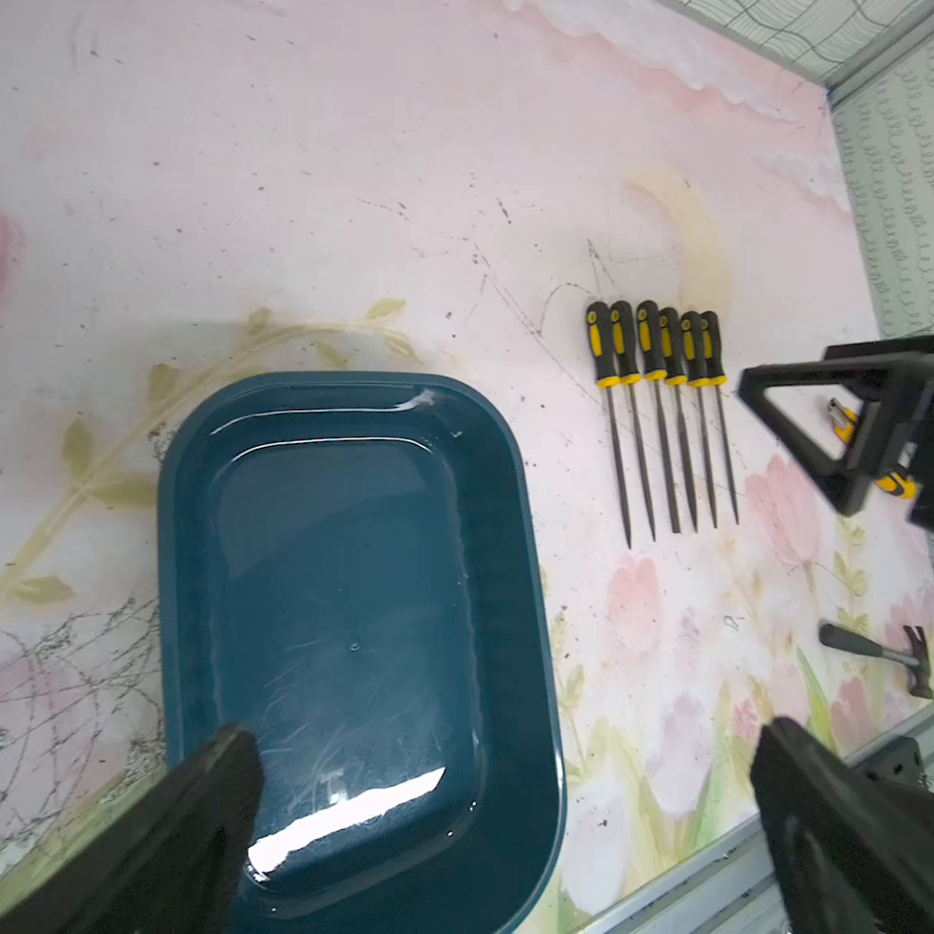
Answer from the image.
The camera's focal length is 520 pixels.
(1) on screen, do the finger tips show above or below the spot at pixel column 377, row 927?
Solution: above
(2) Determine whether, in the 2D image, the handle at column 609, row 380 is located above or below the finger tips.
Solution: above
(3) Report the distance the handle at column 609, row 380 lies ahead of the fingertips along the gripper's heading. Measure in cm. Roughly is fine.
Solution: 32
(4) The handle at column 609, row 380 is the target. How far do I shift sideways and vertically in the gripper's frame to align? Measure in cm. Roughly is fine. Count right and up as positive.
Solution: (+8, -5)
